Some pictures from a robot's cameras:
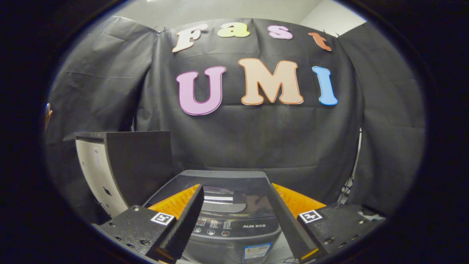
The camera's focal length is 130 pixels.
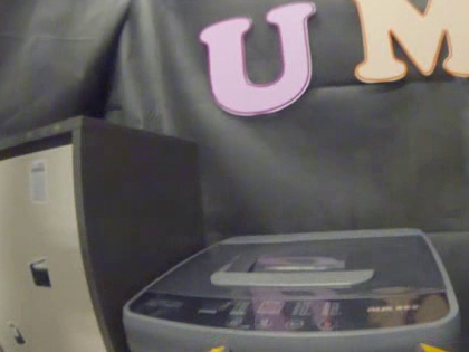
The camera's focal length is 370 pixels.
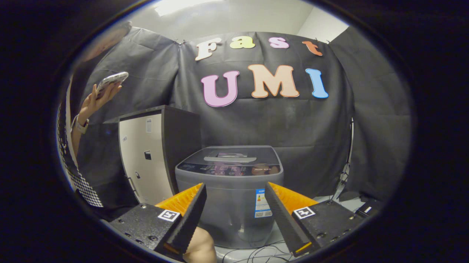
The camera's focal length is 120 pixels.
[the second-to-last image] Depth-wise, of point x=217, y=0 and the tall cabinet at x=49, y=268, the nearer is the tall cabinet at x=49, y=268.
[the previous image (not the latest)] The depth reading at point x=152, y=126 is 92.5 cm.
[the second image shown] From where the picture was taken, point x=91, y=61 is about 85.0 cm away.
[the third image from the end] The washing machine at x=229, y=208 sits 27.3 cm from the camera.
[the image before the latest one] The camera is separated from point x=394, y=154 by 70.0 cm.
